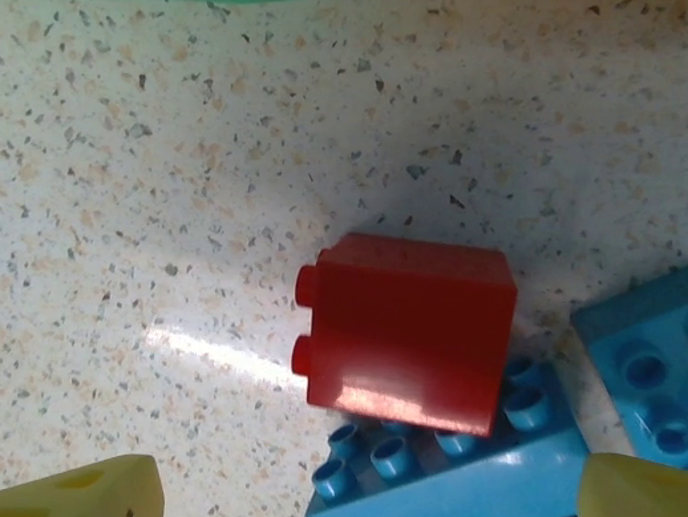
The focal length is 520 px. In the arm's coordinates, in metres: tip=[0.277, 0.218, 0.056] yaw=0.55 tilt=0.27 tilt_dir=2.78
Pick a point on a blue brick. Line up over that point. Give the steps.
Blue brick: at (464, 493)
Spot straight below the gripper: (381, 433)
Offset right in the picture ≈ 0.017 m
Offset up in the picture ≈ -0.013 m
Picture right, in the arm's axes = (cos(yaw), sin(yaw)) = (cos(0.55), sin(0.55)) = (0.853, 0.523)
Picture up, in the arm's axes = (-sin(yaw), cos(yaw)) = (-0.523, 0.853)
Move = offset right · picture right + offset up · picture up = 0.017 · (0.853, 0.523) + (-0.013) · (-0.523, 0.853) = (0.021, -0.002) m
Goal = tip + move = (0.277, 0.218) + (0.021, -0.002) = (0.298, 0.216) m
Distance to move = √(0.021² + (-0.002)²) = 0.021 m
Already lined up (within 0.02 m)? 0.021 ≥ 0.02, so no
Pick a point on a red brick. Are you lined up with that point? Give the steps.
Red brick: at (405, 315)
Spot straight below the gripper: (381, 433)
Offset right in the picture ≈ 0.005 m
Offset up in the picture ≈ 0.027 m
Picture right, in the arm's axes = (cos(yaw), sin(yaw)) = (cos(0.55), sin(0.55)) = (0.853, 0.523)
Picture up, in the arm's axes = (-sin(yaw), cos(yaw)) = (-0.523, 0.853)
Move = offset right · picture right + offset up · picture up = 0.005 · (0.853, 0.523) + 0.027 · (-0.523, 0.853) = (-0.010, 0.026) m
Goal = tip + move = (0.277, 0.218) + (-0.010, 0.026) = (0.267, 0.244) m
Distance to move = √((-0.010)² + 0.026²) = 0.028 m
Lined up (within 0.02 m)? 0.028 ≥ 0.02, so no
